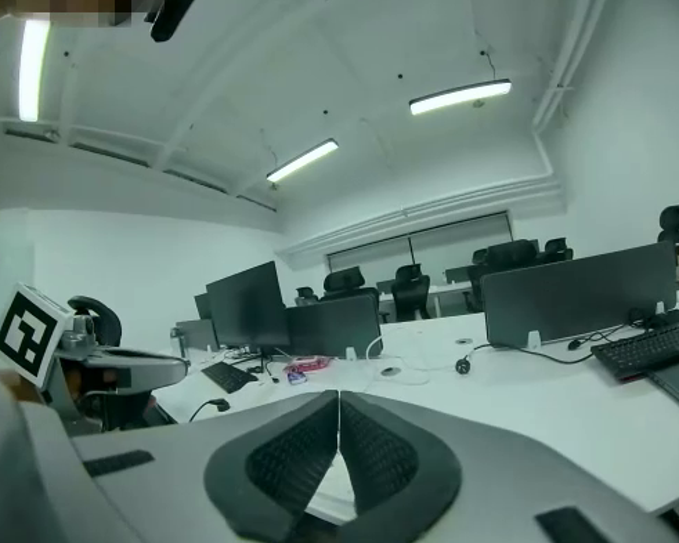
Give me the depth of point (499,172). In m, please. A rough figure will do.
2.56 m
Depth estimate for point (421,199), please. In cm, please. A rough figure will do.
318 cm
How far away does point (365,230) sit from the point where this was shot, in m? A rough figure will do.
3.64 m
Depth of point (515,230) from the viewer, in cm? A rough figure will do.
277 cm
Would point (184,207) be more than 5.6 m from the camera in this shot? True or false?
False
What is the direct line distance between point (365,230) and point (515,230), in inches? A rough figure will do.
98 in
